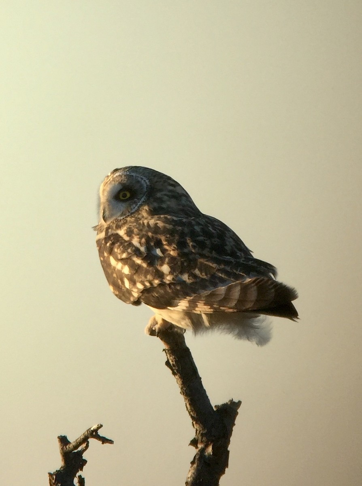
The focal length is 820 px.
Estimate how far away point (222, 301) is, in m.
0.952
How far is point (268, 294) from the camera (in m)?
0.916
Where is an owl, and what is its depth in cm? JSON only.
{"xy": [183, 261], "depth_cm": 101.4}
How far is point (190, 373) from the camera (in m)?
1.081
